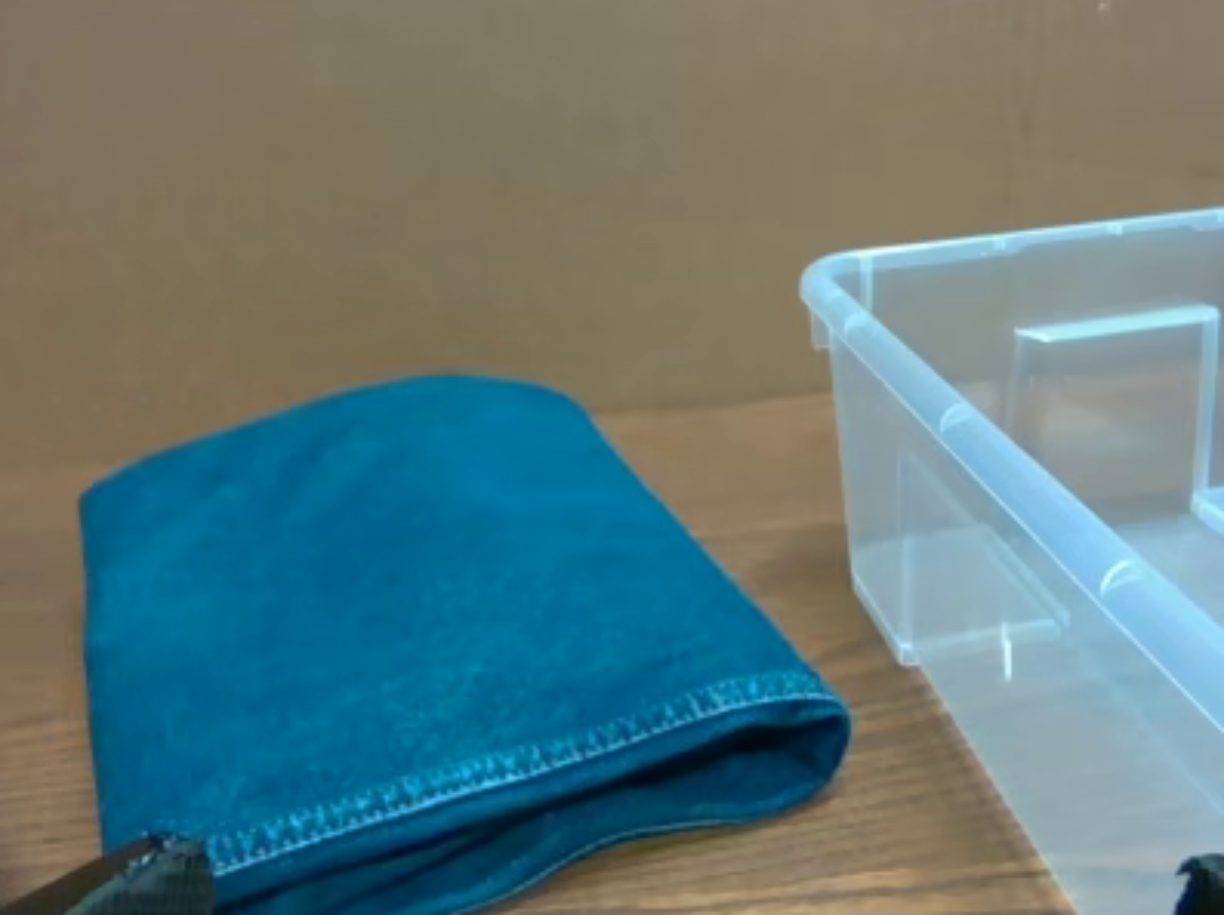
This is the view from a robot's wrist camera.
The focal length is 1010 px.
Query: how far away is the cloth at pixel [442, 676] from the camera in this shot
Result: Looks like 30.3 cm.
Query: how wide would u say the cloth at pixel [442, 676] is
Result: About 20.6 cm, judging by the image.
